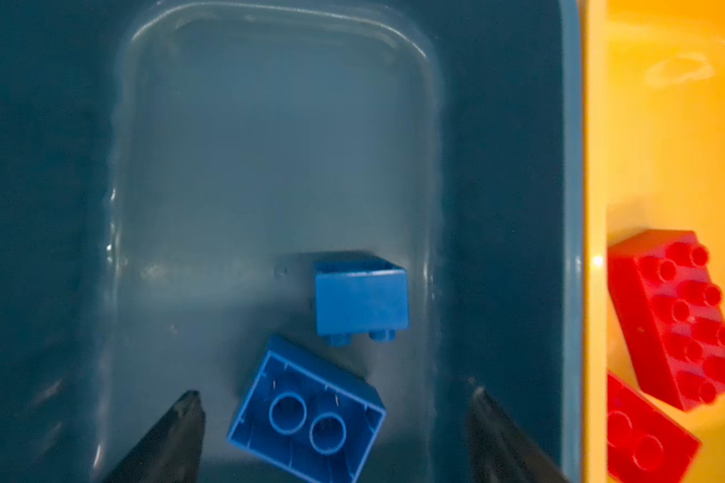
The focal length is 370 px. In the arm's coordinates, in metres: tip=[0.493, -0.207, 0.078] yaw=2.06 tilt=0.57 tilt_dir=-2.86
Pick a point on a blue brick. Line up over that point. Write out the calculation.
Blue brick: pixel (311, 413)
Going straight down, the gripper lands at: (313, 358)
Gap right in the picture ≈ 0.000 m
Gap up in the picture ≈ -0.018 m
Picture right, in the arm's axes = (cos(yaw), sin(yaw)) = (cos(2.06), sin(2.06)) = (-0.470, 0.883)
Picture up, in the arm's axes = (-sin(yaw), cos(yaw)) = (-0.883, -0.470)
Move = gap right × picture right + gap up × picture up = 0.000 × (-0.470, 0.883) + (-0.018) × (-0.883, -0.470) = (0.016, 0.008) m
New position = tip + move = (0.493, -0.207) + (0.016, 0.008) = (0.509, -0.199) m
Distance to move = √(0.016² + 0.008²) = 0.018 m
Lined up before the move (within 0.02 m)? 0.018 < 0.02, so yes
